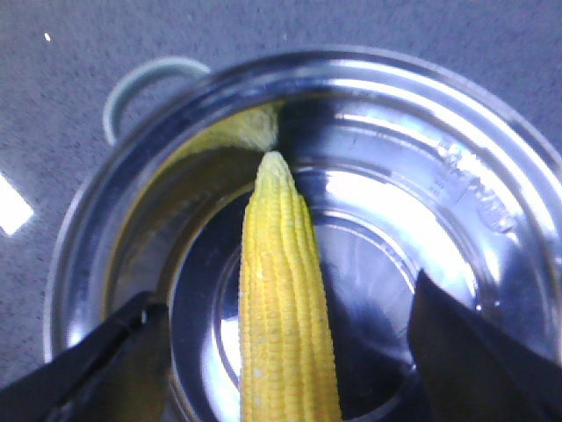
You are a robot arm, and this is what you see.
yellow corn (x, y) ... x=277, y=229
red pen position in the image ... no red pen in view
